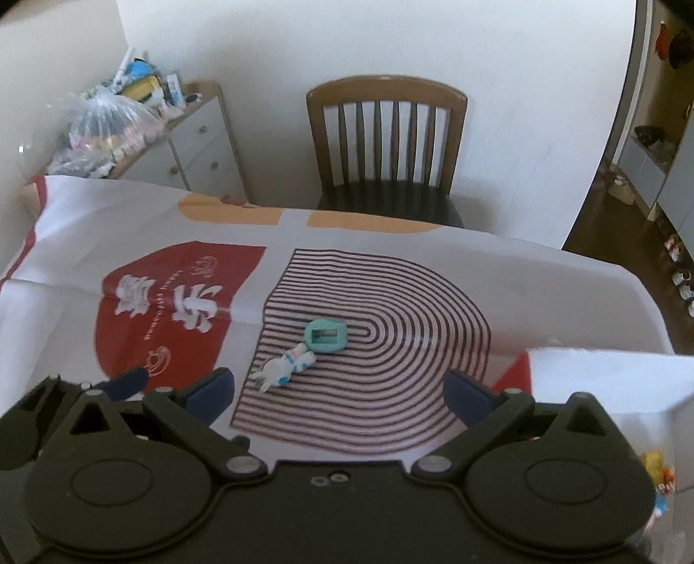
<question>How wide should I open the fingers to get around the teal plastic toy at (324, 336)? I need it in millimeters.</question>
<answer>Around 37 mm, I'd say.</answer>
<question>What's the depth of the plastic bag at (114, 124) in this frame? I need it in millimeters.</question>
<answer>533 mm or so.</answer>
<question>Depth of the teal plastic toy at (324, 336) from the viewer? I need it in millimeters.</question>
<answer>Approximately 283 mm.</answer>
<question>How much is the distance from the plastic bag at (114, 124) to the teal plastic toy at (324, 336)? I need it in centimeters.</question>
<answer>I get 71.7 cm.</answer>
